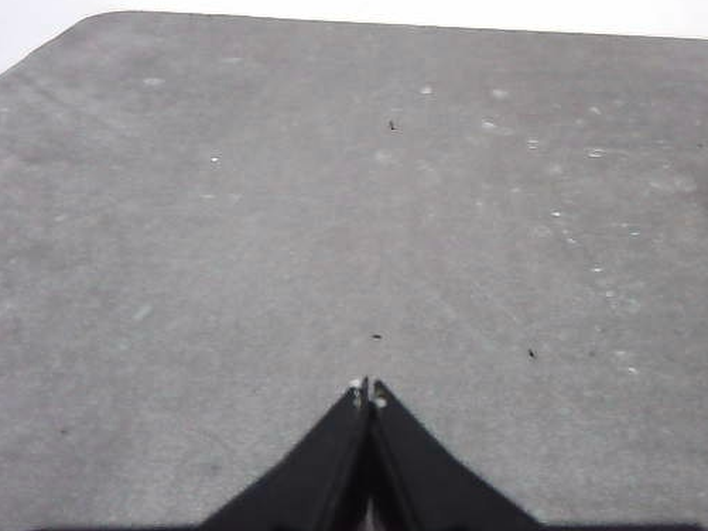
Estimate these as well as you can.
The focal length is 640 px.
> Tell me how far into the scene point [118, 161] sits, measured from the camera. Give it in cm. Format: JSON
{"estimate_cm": 42.5}
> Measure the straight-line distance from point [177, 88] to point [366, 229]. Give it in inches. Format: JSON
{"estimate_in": 10.1}
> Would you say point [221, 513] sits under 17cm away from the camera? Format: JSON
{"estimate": true}
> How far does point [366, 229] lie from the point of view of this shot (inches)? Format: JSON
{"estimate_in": 14.5}
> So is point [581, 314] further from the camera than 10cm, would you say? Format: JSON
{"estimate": true}
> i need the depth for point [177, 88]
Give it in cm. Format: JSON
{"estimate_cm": 53.4}
